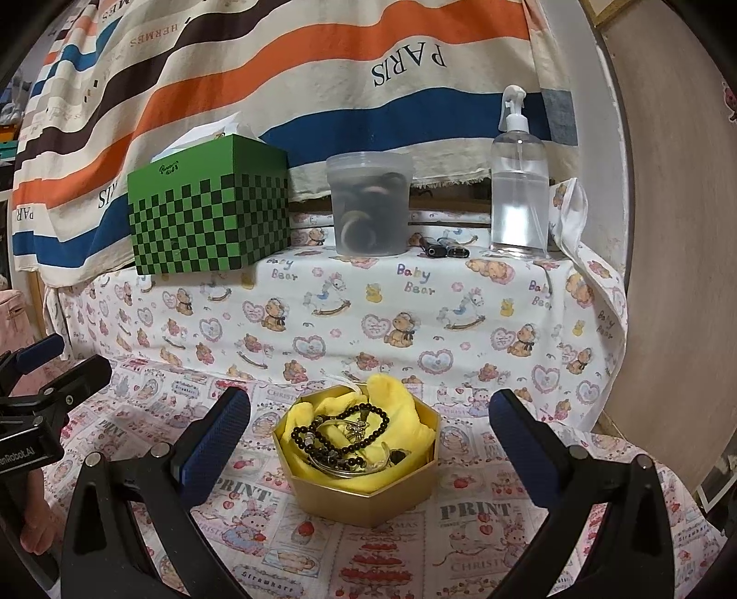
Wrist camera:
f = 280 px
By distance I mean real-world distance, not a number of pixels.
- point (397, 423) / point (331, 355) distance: 4 inches
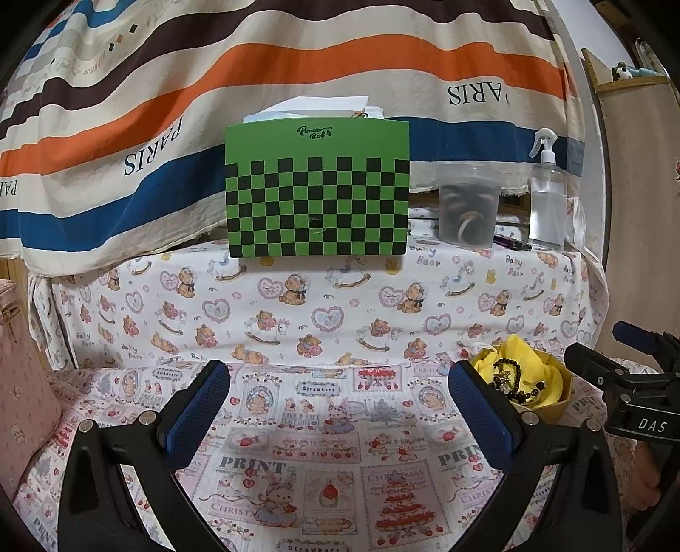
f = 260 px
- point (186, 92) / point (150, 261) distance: 9 inches
